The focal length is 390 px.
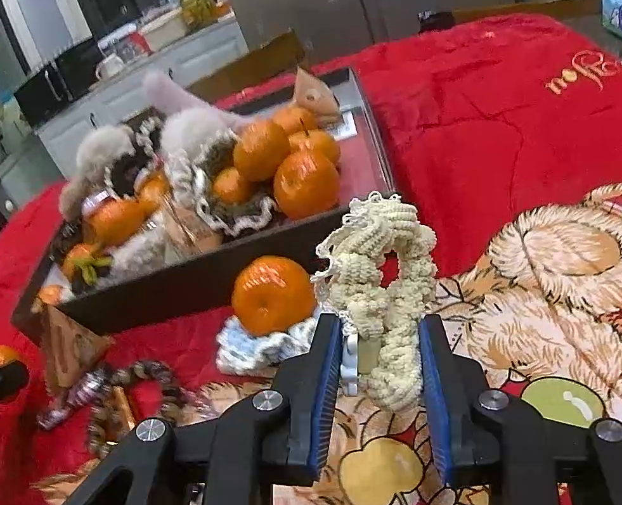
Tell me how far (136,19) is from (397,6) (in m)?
1.52

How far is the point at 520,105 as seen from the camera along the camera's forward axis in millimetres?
255

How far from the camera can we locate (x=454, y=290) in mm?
171

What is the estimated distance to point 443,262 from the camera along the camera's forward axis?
0.18 metres

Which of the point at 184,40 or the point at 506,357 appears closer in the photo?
the point at 506,357

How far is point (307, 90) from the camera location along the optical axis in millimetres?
308

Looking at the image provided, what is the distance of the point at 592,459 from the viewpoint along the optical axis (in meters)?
0.05

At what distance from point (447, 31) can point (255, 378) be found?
466 mm

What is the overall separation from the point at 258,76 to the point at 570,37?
60.1 centimetres

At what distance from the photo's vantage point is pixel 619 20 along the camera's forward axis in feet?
0.98

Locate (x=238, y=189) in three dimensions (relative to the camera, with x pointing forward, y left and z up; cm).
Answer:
(24.7, 4.8, 4.0)

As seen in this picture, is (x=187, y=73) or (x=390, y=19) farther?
(x=187, y=73)

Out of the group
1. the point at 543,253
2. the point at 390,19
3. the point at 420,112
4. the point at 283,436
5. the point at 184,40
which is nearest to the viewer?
the point at 283,436

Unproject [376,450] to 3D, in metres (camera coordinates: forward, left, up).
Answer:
(0.134, -0.022, -0.076)

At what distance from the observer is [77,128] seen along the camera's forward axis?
5.471 ft

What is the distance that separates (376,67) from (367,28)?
0.82 metres

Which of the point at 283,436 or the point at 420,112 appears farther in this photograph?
the point at 420,112

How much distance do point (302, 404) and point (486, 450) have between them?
3.9 centimetres

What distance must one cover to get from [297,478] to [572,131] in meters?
0.26

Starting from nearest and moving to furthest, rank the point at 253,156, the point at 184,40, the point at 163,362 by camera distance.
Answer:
1. the point at 163,362
2. the point at 253,156
3. the point at 184,40

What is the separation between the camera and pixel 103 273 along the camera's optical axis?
0.773 feet

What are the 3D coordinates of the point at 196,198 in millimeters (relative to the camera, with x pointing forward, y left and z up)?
(242, 74, 33)

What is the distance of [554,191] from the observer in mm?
185
